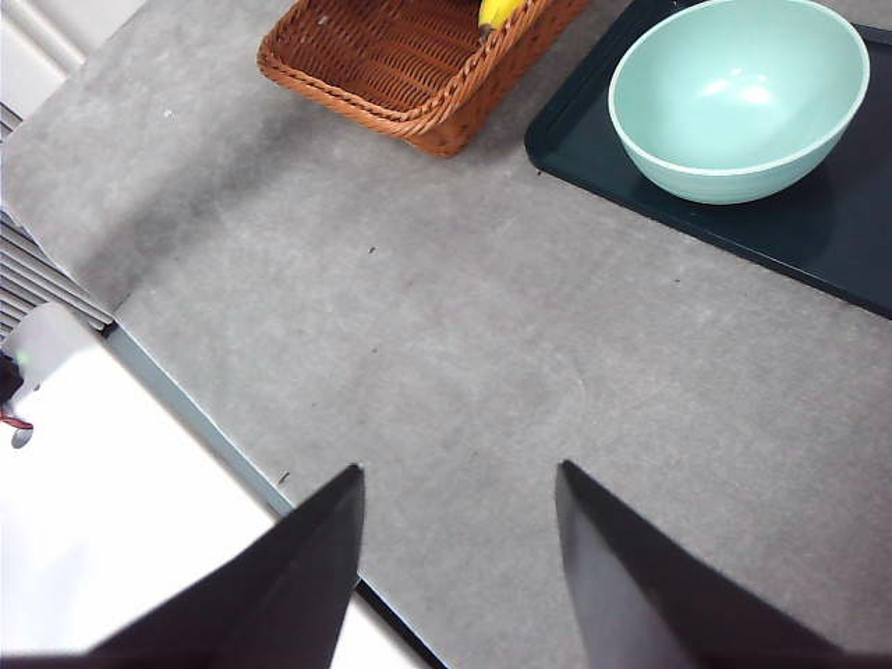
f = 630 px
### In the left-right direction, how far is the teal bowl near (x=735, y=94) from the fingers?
162 mm to the right

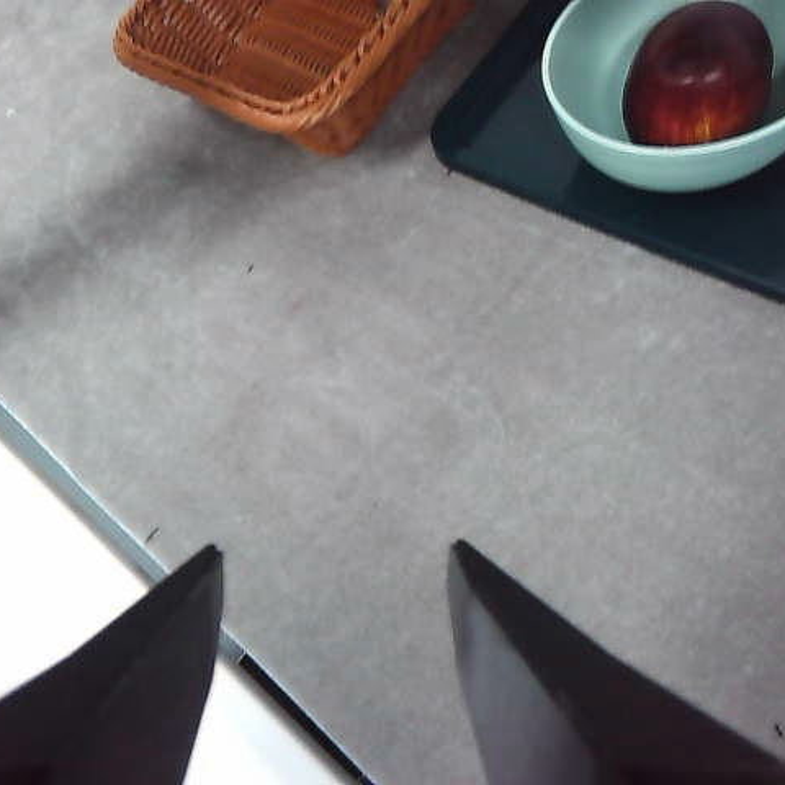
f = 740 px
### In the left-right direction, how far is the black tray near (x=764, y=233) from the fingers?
186 mm to the right

